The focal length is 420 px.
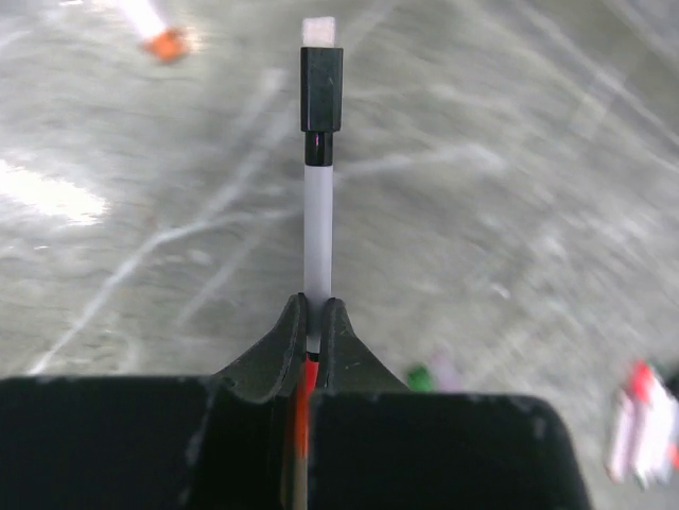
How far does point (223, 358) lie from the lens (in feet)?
0.605

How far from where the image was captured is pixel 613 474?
0.324 m

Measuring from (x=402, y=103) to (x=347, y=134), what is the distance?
0.089ft

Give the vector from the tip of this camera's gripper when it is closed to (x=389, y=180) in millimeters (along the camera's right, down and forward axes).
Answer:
(29, -52, 32)

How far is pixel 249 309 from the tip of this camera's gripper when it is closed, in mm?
45

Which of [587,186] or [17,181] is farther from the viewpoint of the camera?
[587,186]

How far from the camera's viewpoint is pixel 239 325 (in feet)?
0.595

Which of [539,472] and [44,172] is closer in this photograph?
[539,472]

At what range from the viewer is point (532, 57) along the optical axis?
18.4 centimetres

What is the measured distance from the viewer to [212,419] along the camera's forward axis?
3.8 cm

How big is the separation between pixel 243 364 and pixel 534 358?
0.734 ft

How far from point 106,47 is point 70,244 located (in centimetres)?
6.9

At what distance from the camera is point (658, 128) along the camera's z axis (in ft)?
0.736

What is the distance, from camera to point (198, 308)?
0.566 feet

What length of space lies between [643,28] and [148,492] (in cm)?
26.6

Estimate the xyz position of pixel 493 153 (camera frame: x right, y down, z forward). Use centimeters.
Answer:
(7.3, -4.9, 19.5)

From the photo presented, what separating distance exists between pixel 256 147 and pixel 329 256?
0.182 feet

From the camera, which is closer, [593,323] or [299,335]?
[299,335]

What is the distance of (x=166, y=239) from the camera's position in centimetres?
15.9

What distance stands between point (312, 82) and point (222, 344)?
0.118 meters

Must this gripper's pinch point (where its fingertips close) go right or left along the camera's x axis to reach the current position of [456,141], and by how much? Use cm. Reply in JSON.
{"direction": "right", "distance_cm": 5.9}

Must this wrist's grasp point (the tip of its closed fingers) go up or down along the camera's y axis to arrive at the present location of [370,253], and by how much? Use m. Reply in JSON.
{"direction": "up", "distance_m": 0.020}

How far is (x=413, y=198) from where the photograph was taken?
0.188 metres

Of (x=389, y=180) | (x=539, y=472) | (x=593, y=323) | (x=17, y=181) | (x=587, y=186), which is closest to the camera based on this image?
(x=539, y=472)

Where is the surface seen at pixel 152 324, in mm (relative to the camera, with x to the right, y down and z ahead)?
(-76, 27, 168)

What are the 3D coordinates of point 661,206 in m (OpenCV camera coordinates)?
(0.194, -0.031, 0.247)

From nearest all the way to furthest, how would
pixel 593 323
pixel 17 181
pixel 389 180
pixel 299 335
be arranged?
pixel 299 335 < pixel 17 181 < pixel 389 180 < pixel 593 323
